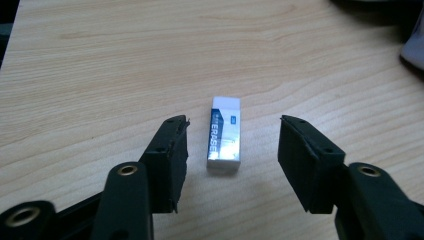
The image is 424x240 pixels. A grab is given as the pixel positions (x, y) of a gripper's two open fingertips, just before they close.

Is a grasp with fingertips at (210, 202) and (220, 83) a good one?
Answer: Yes

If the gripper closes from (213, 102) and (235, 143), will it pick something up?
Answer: No

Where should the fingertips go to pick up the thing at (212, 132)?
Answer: [[190, 131], [257, 135]]

